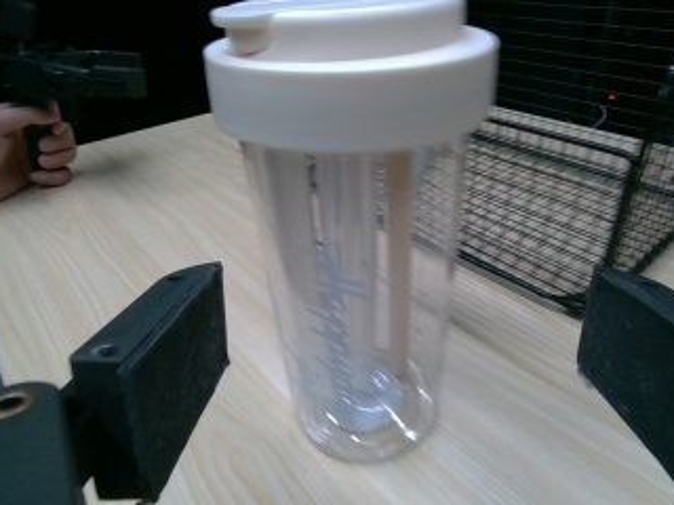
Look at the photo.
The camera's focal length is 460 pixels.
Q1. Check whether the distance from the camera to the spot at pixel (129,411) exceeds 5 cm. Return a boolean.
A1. True

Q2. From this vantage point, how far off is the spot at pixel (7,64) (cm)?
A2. 38.5

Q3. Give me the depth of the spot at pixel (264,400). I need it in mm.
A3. 234

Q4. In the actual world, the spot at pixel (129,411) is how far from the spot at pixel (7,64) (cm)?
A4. 43.8

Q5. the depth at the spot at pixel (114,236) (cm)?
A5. 38.0

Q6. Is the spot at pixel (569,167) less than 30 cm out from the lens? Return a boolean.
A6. False

